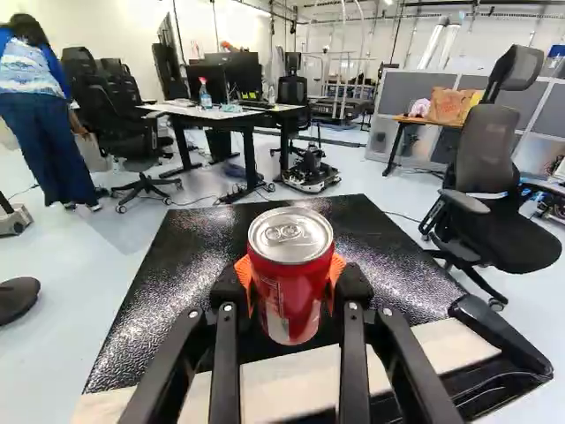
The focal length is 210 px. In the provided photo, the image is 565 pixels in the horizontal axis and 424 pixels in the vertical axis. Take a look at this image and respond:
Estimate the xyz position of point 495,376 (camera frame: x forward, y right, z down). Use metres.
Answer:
(0.209, 0.212, 0.163)

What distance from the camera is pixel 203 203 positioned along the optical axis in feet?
6.831

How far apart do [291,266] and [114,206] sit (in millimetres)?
2488

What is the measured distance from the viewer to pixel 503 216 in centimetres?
113.7

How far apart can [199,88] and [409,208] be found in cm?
237.1

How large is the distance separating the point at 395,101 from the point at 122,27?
19.400 feet

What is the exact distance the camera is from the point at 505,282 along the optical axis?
135.1 centimetres

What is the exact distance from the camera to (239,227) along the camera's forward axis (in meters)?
0.406

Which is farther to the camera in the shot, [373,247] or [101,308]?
[101,308]

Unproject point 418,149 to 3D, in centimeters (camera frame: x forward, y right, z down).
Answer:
(301.8, 182.1, -100.7)

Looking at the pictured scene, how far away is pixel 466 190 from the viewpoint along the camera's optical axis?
44.88 inches

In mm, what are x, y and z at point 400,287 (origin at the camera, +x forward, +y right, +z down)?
(300, 156, 97)

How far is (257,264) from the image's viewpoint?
0.405ft

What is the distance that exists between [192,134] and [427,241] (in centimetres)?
466.7

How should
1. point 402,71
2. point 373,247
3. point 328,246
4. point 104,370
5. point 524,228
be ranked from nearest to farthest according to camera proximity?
point 328,246 < point 104,370 < point 373,247 < point 524,228 < point 402,71

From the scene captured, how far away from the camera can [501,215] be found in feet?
3.772

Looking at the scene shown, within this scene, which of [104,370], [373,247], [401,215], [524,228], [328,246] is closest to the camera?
[328,246]

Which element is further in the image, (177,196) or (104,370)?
(177,196)

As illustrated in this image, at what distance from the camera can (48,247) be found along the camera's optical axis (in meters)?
1.452

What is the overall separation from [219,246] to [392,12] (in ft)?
27.354

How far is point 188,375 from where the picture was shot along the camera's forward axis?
109mm

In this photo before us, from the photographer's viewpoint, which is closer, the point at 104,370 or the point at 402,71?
the point at 104,370

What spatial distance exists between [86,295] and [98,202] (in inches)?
49.25
